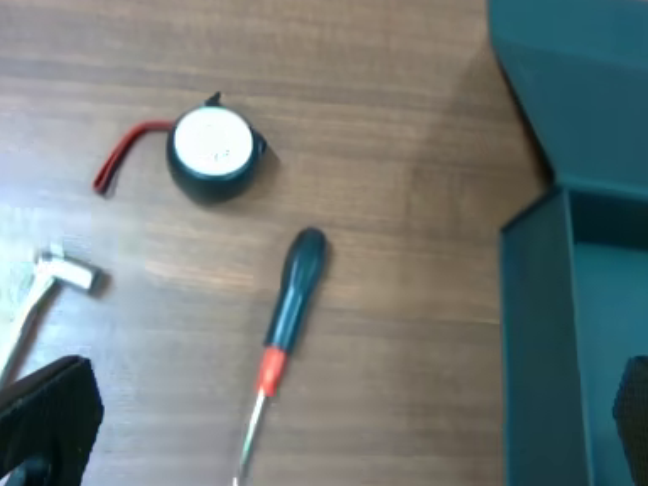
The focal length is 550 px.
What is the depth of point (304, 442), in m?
0.303
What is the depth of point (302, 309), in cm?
31.8
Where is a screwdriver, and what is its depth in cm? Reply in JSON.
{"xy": [306, 255], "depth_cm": 32.5}
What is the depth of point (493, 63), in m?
0.435
